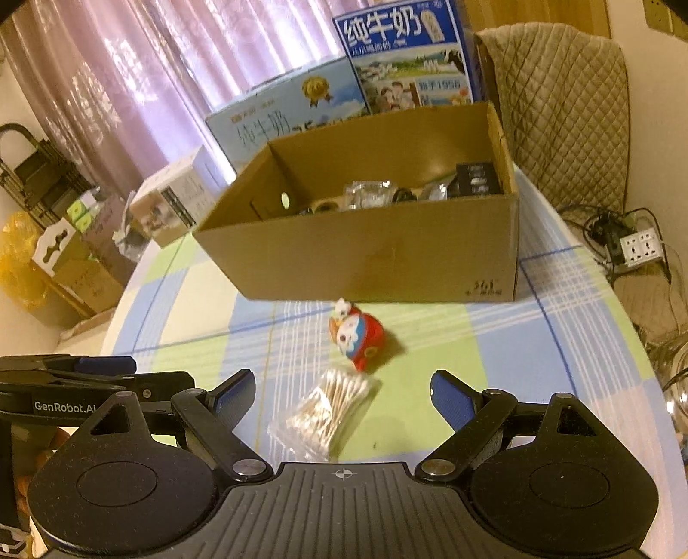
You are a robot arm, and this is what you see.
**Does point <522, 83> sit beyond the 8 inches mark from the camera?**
Yes

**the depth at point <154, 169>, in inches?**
56.4 inches

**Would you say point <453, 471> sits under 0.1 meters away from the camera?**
Yes

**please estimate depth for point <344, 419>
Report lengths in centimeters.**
26.6 centimeters

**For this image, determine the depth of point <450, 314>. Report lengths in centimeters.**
31.0 centimeters

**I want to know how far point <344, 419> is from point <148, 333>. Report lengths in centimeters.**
39.1 centimeters

